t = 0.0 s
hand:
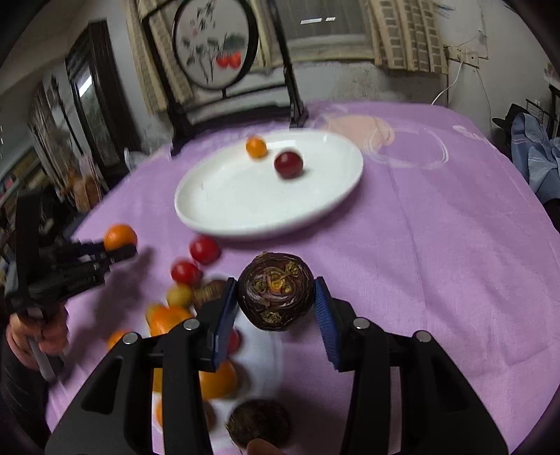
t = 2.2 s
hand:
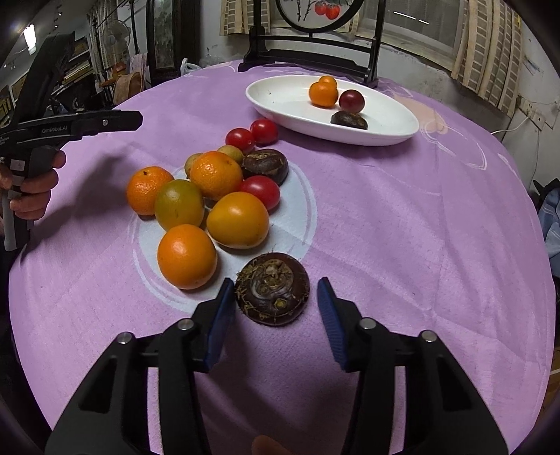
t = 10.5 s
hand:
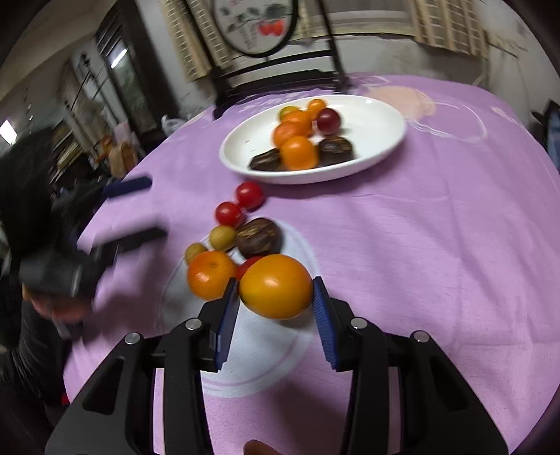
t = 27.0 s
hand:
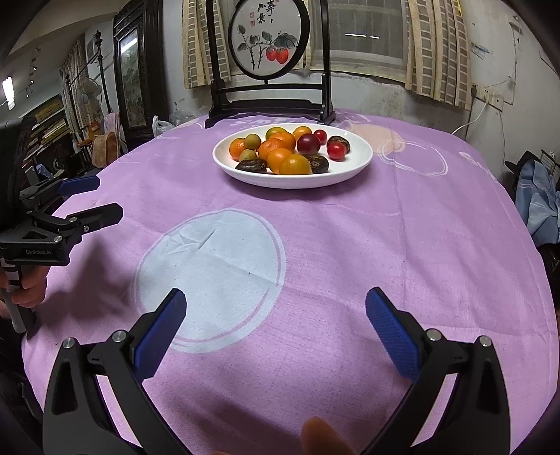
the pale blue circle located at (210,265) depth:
194 millimetres.
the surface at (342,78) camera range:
865 millimetres.
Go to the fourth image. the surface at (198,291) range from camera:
173 millimetres.
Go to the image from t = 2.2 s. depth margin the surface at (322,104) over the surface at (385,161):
63 millimetres.
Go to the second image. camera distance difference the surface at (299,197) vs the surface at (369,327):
104 millimetres.
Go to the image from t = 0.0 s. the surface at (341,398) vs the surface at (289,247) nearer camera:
The surface at (341,398).
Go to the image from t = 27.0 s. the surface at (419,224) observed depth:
208 millimetres.
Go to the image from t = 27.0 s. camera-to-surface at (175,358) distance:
126 millimetres.
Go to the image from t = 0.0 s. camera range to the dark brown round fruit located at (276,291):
105 millimetres.
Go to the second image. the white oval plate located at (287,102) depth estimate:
293 millimetres.
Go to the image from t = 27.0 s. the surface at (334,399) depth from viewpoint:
100 millimetres.
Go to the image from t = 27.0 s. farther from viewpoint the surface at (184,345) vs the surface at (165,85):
The surface at (165,85).
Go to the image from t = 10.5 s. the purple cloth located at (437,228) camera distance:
146 millimetres.
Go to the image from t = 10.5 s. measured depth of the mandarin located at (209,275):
153 millimetres.
